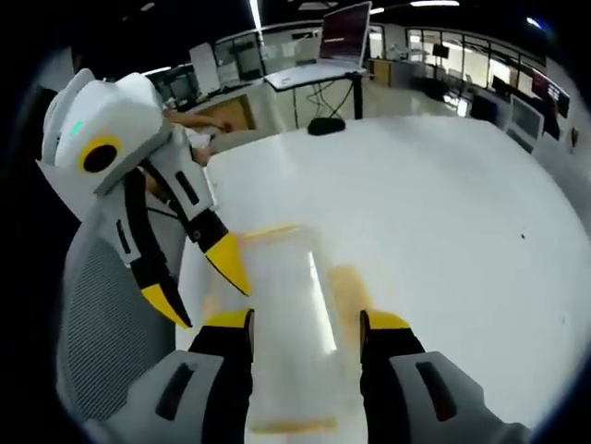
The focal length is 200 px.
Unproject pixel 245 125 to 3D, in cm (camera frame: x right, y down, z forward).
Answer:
(-56.9, -97.4, 168.1)

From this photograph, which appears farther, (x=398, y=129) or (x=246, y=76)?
(x=246, y=76)

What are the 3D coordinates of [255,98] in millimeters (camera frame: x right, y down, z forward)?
(-493, -1299, 1666)

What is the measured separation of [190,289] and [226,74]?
167.59 inches

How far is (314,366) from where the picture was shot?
0.157 m

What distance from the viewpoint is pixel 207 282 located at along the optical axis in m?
0.237

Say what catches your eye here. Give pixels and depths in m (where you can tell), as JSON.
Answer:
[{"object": "monitor", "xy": [346, 23]}, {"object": "white table", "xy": [443, 214], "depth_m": 0.244}, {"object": "yellow latch", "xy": [346, 282], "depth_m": 0.211}, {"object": "container", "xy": [287, 314], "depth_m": 0.198}]

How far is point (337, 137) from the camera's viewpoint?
0.432 metres

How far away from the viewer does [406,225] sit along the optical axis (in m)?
0.245

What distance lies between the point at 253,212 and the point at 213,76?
13.253 ft

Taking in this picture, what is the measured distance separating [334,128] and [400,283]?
0.396 meters

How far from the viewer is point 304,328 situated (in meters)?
0.185

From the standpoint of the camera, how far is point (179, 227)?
0.303 metres

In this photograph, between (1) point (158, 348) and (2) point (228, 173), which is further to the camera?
(2) point (228, 173)

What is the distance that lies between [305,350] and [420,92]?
5.041 m

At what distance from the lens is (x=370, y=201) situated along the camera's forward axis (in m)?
0.283

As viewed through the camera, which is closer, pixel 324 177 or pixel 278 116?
pixel 324 177

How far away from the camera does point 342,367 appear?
0.499 ft
